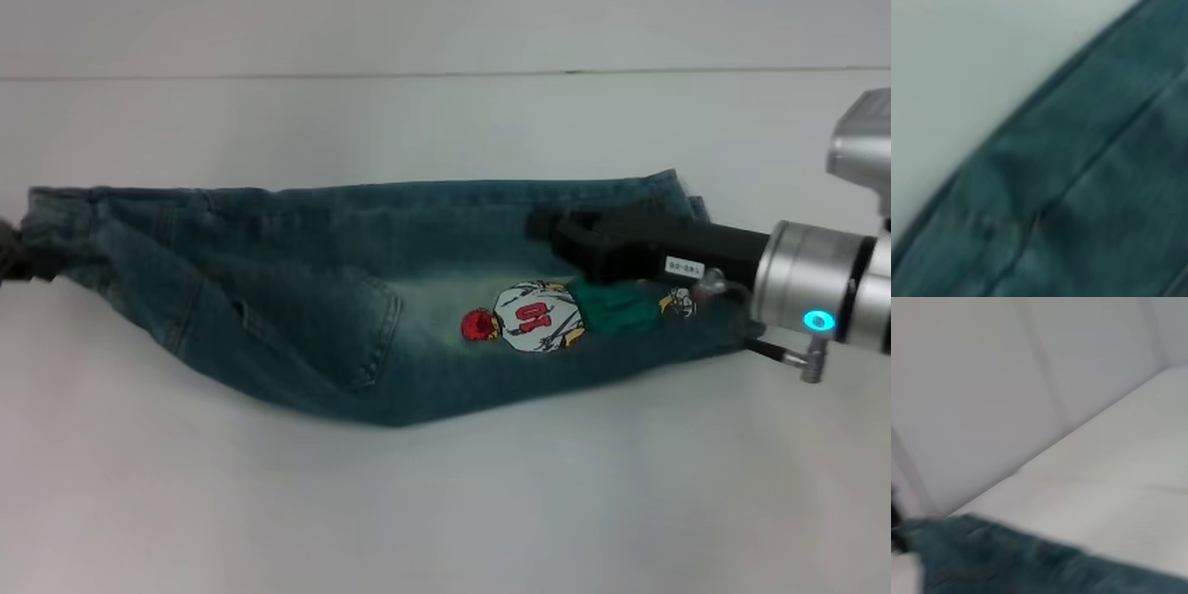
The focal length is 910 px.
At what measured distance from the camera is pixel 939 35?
0.364 metres

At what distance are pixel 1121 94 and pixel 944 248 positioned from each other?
0.096 m

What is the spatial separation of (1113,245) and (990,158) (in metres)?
0.054

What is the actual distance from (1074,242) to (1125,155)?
0.137 ft

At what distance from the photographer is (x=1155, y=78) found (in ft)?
1.182

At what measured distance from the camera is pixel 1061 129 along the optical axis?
34.0 centimetres

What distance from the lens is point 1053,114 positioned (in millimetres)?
344

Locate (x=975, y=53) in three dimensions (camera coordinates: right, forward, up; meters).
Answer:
(-0.025, 0.362, 0.038)

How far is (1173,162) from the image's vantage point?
1.118 feet

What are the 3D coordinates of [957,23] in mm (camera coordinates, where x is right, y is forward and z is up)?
(-33, 368, 50)

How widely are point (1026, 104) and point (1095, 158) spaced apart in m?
0.036

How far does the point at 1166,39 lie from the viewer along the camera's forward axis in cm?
37.3

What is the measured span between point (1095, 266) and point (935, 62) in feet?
0.344

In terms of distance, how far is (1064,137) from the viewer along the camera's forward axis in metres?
0.338

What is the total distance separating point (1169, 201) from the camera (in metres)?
0.332

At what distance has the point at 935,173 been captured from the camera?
331 mm

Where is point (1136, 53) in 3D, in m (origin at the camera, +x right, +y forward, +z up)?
(0.038, 0.366, 0.037)

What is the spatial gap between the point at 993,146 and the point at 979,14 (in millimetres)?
67
